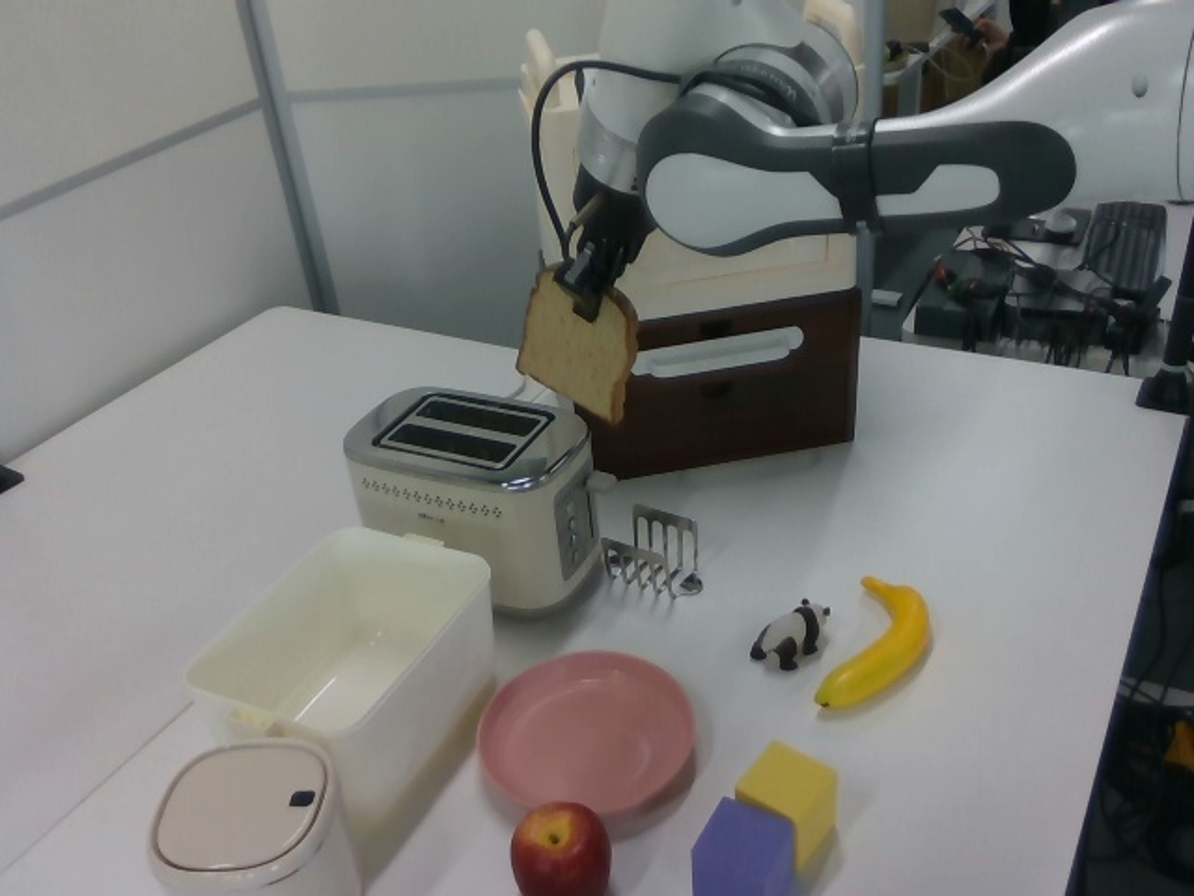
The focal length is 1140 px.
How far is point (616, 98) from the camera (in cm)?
78.9
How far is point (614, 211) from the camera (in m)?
0.868
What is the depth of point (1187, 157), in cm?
59.2
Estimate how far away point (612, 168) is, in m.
0.829
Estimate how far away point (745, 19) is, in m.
0.723
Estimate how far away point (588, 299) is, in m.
0.946
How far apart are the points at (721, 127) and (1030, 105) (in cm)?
17.2
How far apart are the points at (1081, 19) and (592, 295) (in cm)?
43.3
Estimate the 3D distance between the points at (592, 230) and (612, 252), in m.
0.038
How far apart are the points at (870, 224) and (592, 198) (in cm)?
26.7
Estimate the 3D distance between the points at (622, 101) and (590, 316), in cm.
25.2
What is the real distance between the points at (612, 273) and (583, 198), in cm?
8.3
